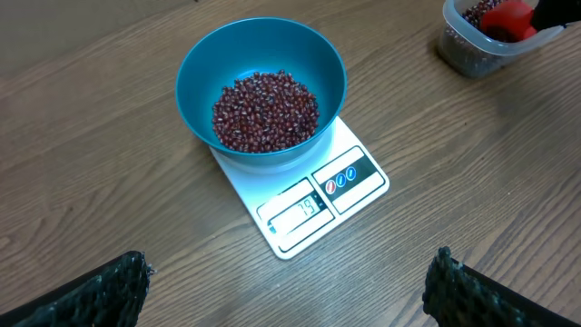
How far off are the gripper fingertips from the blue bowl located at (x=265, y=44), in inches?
12.0 inches.
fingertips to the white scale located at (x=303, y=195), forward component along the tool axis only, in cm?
Roughly 20.8 centimeters.
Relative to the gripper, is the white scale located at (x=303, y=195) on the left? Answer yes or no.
No
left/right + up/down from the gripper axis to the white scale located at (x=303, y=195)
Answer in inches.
Right: 0.5 inches, down: 4.1 inches.
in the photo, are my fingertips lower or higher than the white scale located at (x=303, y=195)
Lower.
